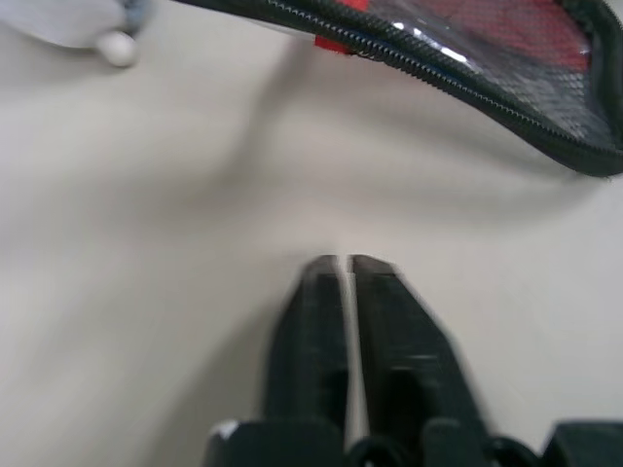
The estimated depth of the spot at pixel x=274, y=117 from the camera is 15.5 cm.
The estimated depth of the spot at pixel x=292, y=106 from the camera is 15.6 cm.
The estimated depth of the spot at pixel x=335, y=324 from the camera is 7.1 cm.
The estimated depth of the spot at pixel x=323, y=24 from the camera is 9.6 cm.
